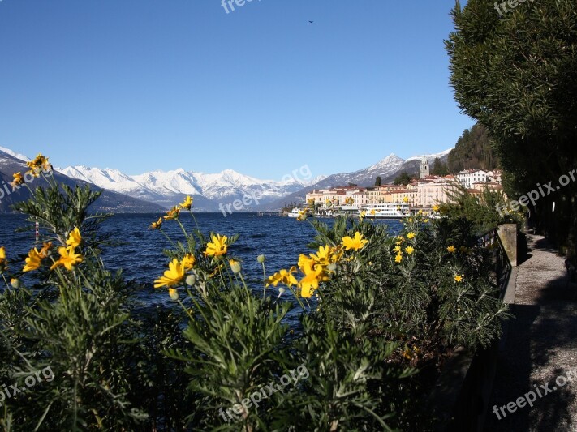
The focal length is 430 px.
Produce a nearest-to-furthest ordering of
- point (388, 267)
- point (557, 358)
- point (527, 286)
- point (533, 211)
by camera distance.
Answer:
point (388, 267)
point (557, 358)
point (527, 286)
point (533, 211)

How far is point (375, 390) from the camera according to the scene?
1.98m

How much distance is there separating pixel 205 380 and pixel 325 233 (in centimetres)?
175

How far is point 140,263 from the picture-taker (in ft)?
65.7

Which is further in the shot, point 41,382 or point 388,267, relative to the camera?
point 388,267

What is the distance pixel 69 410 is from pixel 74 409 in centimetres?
11

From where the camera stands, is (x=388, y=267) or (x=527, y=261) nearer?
(x=388, y=267)

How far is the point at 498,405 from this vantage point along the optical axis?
4.92 meters

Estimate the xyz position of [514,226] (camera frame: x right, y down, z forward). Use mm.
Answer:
(7343, 348, 14072)

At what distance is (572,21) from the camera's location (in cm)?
633

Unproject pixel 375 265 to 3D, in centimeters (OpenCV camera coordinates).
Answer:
(75, 43, 372)

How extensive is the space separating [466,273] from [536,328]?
3.22m

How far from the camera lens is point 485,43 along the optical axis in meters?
8.00

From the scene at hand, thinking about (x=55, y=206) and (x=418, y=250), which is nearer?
(x=55, y=206)

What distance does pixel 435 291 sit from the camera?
5164 millimetres

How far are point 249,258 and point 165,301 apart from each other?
1271cm

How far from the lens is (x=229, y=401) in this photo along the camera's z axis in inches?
69.2

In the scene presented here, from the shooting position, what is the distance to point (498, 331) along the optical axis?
4534mm

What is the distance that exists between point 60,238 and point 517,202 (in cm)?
1692

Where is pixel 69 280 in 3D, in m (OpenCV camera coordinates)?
(-1.21, 0.35, 2.36)

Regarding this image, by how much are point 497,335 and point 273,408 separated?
13.3ft

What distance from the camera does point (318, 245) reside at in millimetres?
3318

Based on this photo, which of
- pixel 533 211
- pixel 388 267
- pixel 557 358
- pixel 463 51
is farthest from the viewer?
pixel 533 211
